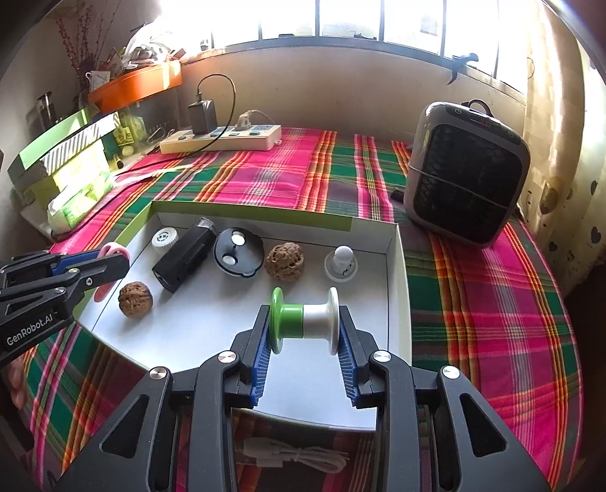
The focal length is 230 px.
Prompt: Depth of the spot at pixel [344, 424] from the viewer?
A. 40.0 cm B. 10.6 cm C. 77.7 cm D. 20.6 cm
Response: B. 10.6 cm

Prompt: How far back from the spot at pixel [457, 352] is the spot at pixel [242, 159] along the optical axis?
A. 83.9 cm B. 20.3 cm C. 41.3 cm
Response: B. 20.3 cm

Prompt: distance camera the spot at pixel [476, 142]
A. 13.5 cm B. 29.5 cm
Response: A. 13.5 cm

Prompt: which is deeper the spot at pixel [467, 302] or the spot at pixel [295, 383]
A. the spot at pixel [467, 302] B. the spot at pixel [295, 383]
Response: A. the spot at pixel [467, 302]

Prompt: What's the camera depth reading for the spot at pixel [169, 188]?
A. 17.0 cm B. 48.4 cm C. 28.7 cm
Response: C. 28.7 cm

